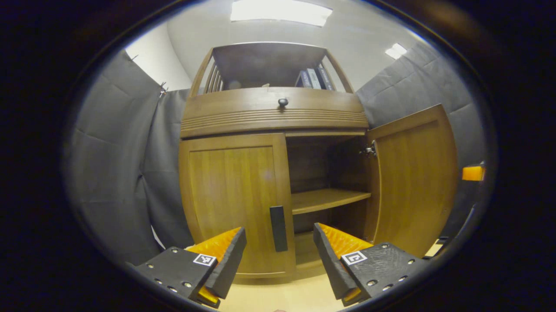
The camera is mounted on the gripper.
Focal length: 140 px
> Which is nearer to us in this shot, pixel (202, 71) or pixel (185, 239)?
pixel (202, 71)
> Compute the depth of pixel (248, 156) in camera coordinates. (Unit: centimeters) Digits only.
33.1
> Looking at this photo, what's the depth of pixel (220, 151) in centimeters? Digits only.
32.2
> Estimate the camera's range to pixel (300, 206). (Unit: centimeters) Digits only.
38.3
